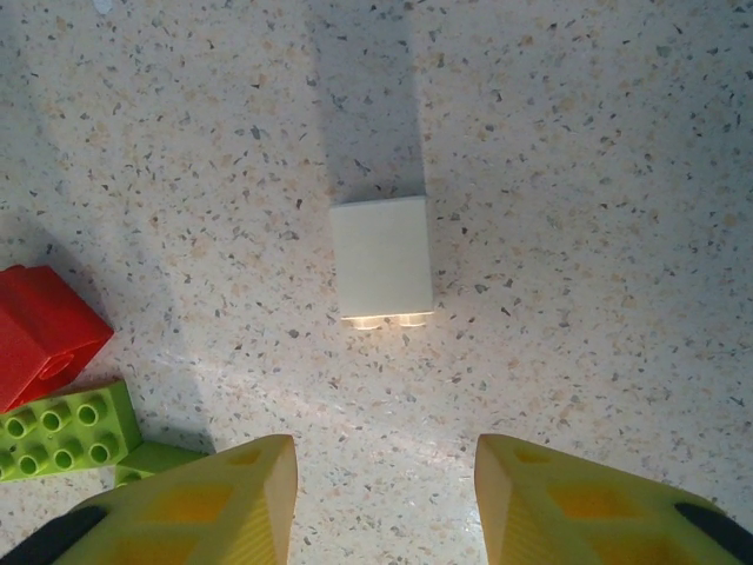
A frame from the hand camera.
**Where would the green brick seen at 82,430 land, bottom or top, once the image is given a quarter-turn clockwise?**
Top.

**Would the green brick seen at 82,430 survive a crop that discards the left half of the image?**
No.

**If a gradient fades the image to black at its bottom edge, which of the red lego seen at 53,334 or the green brick seen at 82,430 would be dimmed more?**
The green brick.

